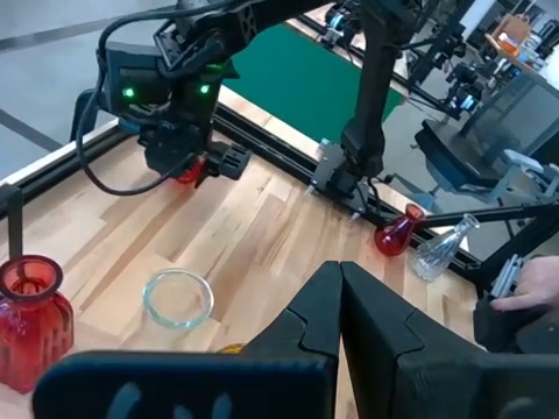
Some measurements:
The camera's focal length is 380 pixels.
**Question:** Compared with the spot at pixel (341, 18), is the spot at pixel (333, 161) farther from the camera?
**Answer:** no

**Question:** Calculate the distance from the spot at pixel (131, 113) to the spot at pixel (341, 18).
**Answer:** 1.350 metres

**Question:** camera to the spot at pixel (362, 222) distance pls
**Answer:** 0.759 metres

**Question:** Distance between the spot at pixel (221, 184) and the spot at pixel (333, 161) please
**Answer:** 0.281 metres

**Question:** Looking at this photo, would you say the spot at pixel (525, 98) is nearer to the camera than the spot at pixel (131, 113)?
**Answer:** no

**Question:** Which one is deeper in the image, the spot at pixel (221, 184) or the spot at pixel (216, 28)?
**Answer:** the spot at pixel (221, 184)

